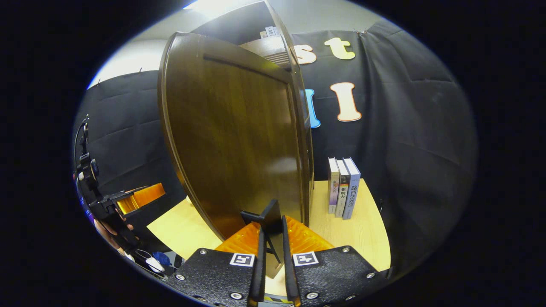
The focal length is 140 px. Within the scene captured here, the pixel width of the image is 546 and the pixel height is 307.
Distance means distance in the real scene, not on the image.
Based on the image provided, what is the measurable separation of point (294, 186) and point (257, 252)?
0.247 m

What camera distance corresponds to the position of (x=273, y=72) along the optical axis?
195 mm

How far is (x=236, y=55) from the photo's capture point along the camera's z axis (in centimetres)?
11.2

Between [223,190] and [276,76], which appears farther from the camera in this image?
[276,76]

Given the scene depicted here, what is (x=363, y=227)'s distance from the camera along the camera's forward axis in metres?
0.373

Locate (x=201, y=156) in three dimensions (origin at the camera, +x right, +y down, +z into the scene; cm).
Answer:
(-5.9, 0.0, 10.1)

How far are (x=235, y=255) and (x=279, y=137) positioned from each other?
210 mm

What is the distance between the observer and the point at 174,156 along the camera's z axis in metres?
0.080

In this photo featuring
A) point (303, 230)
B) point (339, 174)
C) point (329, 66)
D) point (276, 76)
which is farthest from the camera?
point (329, 66)

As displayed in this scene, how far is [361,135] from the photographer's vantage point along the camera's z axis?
0.765 metres

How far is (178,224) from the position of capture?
530 millimetres

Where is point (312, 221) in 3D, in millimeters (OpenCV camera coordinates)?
(159, 306, 501)

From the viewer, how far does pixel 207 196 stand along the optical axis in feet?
0.338

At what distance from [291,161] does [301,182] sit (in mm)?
104

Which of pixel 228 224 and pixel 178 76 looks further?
pixel 228 224

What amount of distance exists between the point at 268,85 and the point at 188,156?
177 mm

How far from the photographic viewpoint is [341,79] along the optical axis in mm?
677

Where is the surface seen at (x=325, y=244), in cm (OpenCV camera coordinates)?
(3.7, 7.1, 7.4)

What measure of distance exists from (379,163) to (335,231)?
0.667m

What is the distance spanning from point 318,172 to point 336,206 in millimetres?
512

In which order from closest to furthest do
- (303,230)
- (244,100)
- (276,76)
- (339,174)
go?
1. (303,230)
2. (244,100)
3. (276,76)
4. (339,174)

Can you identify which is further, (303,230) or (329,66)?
(329,66)

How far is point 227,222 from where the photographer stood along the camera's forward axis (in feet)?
0.389
